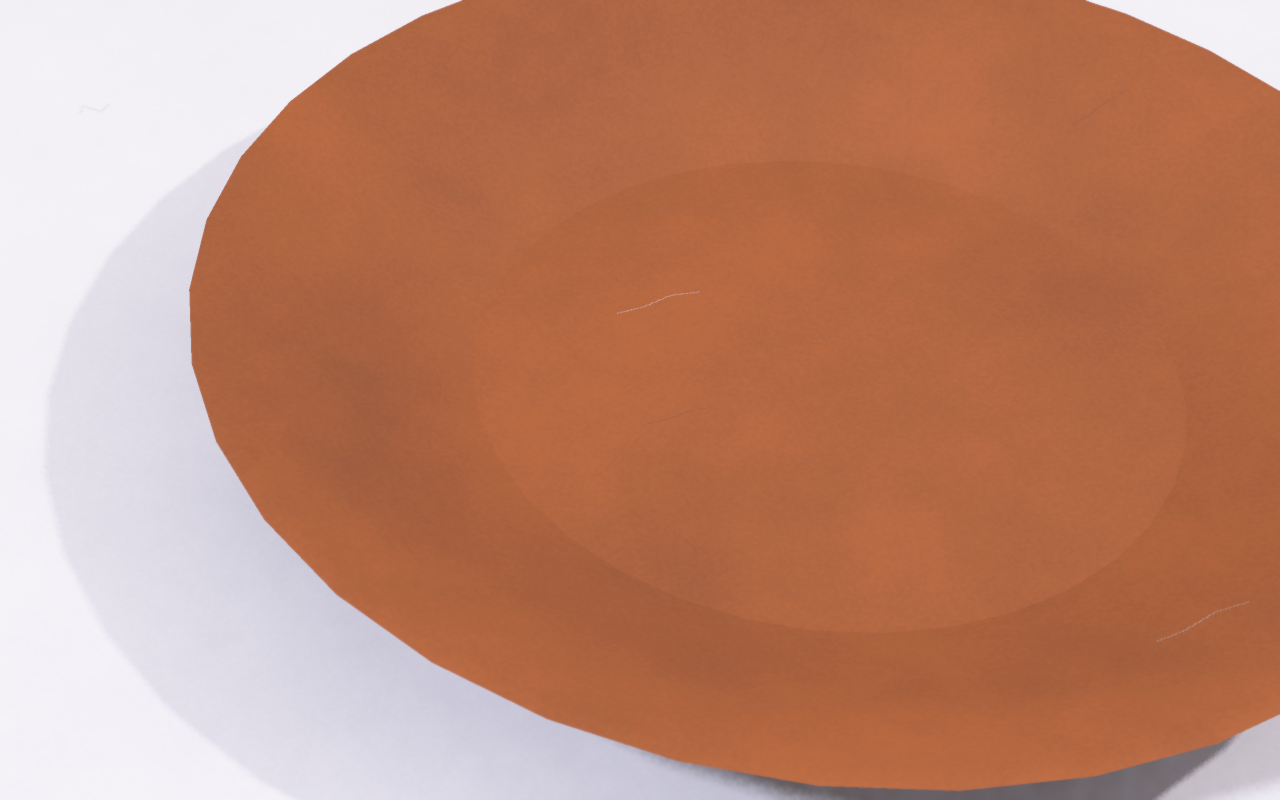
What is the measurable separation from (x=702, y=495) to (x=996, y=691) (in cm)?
6.2

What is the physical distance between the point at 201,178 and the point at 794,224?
112 millimetres

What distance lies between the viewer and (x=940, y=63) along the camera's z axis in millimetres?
440

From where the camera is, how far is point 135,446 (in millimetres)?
370

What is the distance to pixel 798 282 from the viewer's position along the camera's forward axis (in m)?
0.404

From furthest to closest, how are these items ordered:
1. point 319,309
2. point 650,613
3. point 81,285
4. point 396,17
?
point 396,17
point 81,285
point 319,309
point 650,613

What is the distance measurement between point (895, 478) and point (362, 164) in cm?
11.2

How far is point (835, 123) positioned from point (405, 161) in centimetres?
8.6

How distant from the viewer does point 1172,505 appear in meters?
0.364

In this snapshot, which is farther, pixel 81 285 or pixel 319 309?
pixel 81 285

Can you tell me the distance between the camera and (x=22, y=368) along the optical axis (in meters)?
0.383

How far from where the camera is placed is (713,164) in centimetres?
42.9

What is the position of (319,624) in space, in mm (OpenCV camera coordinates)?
(-49, 34, 342)

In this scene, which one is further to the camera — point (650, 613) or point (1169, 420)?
point (1169, 420)

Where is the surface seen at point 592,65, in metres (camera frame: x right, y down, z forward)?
(-0.009, -0.064, 0.433)

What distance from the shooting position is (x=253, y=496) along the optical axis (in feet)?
1.079

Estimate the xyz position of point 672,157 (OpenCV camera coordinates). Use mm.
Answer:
(6, -46, 428)

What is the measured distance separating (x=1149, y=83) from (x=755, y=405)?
111 mm

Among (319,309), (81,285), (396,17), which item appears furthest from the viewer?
(396,17)

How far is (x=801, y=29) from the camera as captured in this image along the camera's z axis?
444 millimetres

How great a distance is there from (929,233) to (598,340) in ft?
0.228

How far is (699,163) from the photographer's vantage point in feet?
1.406
